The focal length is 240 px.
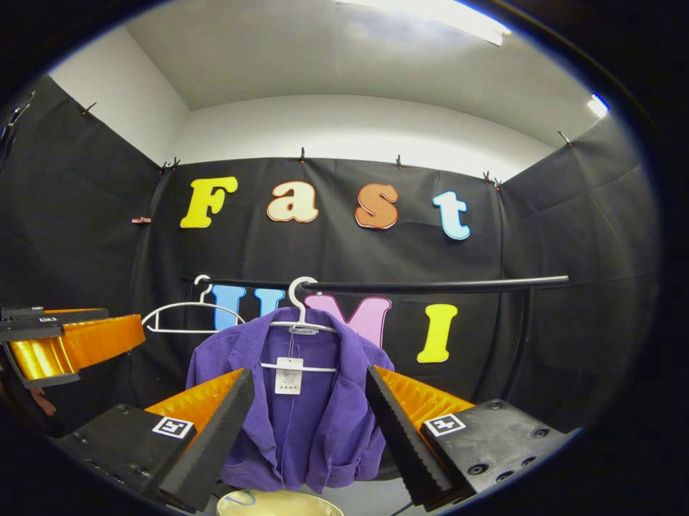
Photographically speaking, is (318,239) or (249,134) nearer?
(318,239)

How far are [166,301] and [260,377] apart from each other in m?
0.810

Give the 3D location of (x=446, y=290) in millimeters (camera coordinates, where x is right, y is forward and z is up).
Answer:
(138, 295, -48)

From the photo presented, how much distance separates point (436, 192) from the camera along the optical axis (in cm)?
111.8

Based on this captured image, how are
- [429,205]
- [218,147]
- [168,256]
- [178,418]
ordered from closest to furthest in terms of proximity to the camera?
[178,418], [168,256], [429,205], [218,147]

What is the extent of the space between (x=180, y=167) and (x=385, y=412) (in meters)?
1.506

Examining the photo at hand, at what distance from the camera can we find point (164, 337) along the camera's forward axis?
2.601ft

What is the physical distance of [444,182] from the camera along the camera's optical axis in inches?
45.45

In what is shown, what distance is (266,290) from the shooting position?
879 mm

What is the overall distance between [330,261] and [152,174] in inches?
45.60

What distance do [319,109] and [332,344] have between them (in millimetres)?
1958

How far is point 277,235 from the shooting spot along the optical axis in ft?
3.164

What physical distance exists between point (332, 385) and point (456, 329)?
725 millimetres

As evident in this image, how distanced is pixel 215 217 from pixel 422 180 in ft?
3.433

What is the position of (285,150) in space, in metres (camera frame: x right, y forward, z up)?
(-0.374, 1.422, 0.835)

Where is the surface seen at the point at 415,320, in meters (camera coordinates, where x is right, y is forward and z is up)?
(0.290, 0.887, -0.277)

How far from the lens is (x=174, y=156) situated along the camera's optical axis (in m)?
1.381

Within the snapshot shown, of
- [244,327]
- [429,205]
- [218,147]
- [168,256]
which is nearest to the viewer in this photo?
[244,327]

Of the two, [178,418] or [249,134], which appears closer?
[178,418]

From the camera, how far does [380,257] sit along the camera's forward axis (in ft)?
3.200

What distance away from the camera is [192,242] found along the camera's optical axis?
91.7 cm

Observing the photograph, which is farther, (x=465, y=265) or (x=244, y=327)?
(x=465, y=265)

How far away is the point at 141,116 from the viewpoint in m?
1.019
